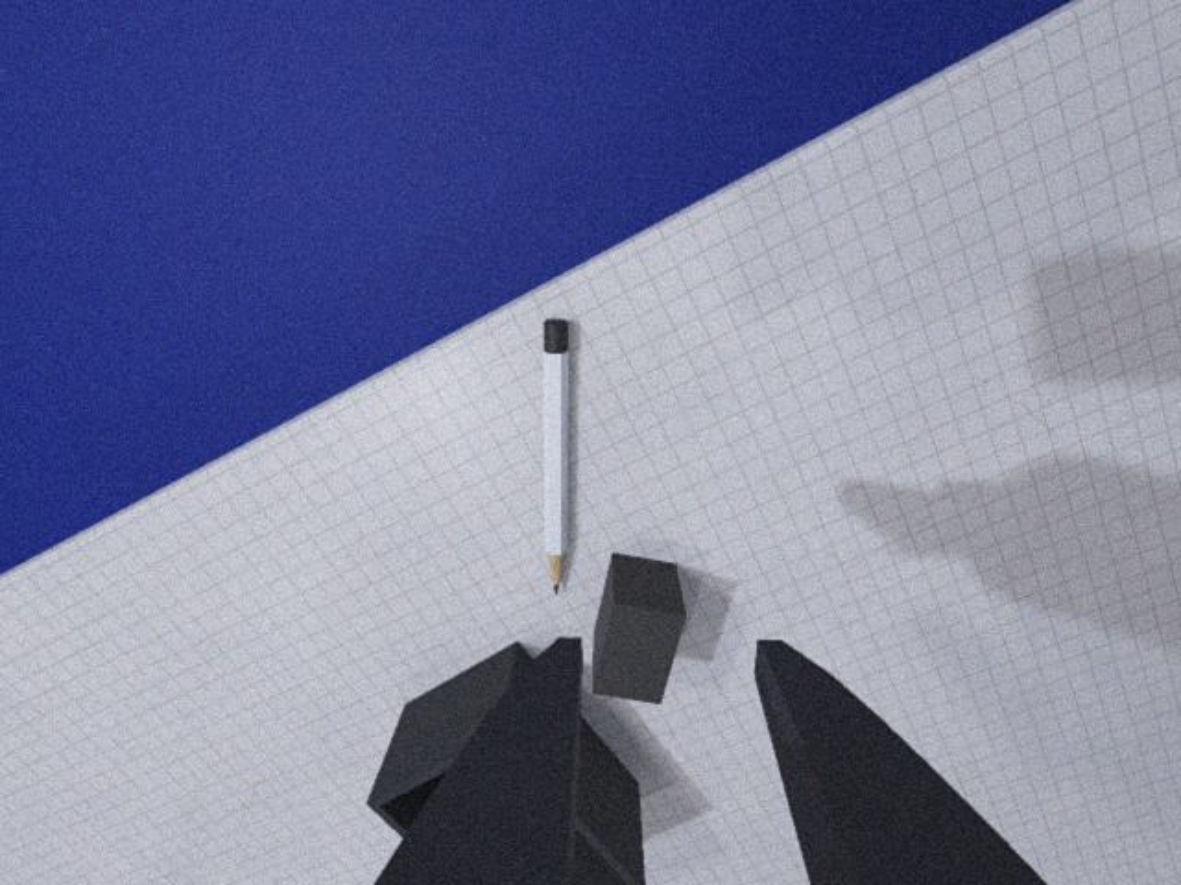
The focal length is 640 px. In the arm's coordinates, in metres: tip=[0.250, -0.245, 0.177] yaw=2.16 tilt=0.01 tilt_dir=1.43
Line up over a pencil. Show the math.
Pencil: pixel (556, 443)
Spot straight below the gripper: (633, 416)
Gap right in the image ~ -0.030 m
Gap up in the image ~ -0.007 m
Image right, in the arm's axes = (cos(yaw), sin(yaw)) = (cos(2.16), sin(2.16)) = (-0.556, 0.831)
Image up, in the arm's axes = (-sin(yaw), cos(yaw)) = (-0.831, -0.556)
Move = gap right * image right + gap up * image up = -0.030 * (-0.556, 0.831) + (-0.007) * (-0.831, -0.556) = (0.022, -0.021) m
New position = tip + move = (0.250, -0.245) + (0.022, -0.021) = (0.272, -0.266) m
Length of the move = sqrt(0.022**2 + (-0.021)**2) = 0.030 m
Lined up before the move (within 0.02 m)? 0.030 >= 0.02, so no
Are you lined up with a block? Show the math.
Block: pixel (637, 629)
Spot straight below the gripper: (633, 416)
Gap right in the image ~ 0.002 m
Gap up in the image ~ -0.072 m
Image right, in the arm's axes = (cos(yaw), sin(yaw)) = (cos(2.16), sin(2.16)) = (-0.556, 0.831)
Image up, in the arm's axes = (-sin(yaw), cos(yaw)) = (-0.831, -0.556)
Move = gap right * image right + gap up * image up = 0.002 * (-0.556, 0.831) + (-0.072) * (-0.831, -0.556) = (0.059, 0.042) m
New position = tip + move = (0.250, -0.245) + (0.059, 0.042) = (0.309, -0.203) m
Length of the move = sqrt(0.059**2 + 0.042**2) = 0.072 m
Lined up (within 0.02 m)? 0.072 >= 0.02, so no
